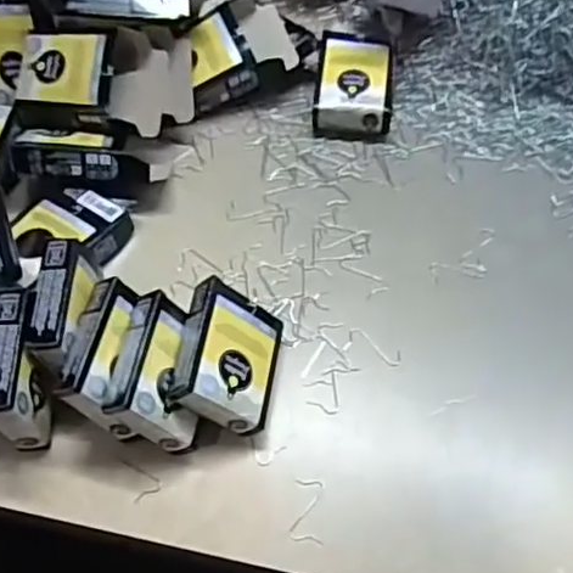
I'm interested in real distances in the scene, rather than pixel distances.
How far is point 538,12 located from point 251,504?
1.303ft

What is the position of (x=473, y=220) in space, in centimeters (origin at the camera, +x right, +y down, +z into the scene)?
(12.6, -3.8, 48.4)

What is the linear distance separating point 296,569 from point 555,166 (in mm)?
336

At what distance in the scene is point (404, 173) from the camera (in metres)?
0.509

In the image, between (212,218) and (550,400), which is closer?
(550,400)

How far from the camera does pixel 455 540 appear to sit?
1.167 feet

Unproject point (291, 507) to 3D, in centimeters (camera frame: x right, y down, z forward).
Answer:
(0.3, 12.4, 36.5)

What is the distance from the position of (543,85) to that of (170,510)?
1.326 ft

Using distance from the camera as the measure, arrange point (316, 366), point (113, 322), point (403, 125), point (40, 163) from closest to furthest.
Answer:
point (113, 322) < point (316, 366) < point (40, 163) < point (403, 125)

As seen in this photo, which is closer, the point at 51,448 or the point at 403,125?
the point at 51,448

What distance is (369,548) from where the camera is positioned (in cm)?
35.1

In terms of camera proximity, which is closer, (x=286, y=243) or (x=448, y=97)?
(x=286, y=243)

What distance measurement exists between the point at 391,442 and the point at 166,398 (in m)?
0.132

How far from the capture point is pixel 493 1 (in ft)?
1.790

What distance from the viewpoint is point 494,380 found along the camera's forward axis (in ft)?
1.354

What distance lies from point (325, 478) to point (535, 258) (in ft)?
0.678

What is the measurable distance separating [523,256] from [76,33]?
332mm

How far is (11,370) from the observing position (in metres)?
0.355

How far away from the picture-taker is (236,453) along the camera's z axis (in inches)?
15.13

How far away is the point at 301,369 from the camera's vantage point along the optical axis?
1.370 ft

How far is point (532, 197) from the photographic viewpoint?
19.47 inches

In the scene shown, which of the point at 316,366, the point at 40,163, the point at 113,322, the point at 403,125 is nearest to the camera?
the point at 113,322

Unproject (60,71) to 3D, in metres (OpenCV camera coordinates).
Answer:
(-0.149, -0.133, 0.494)
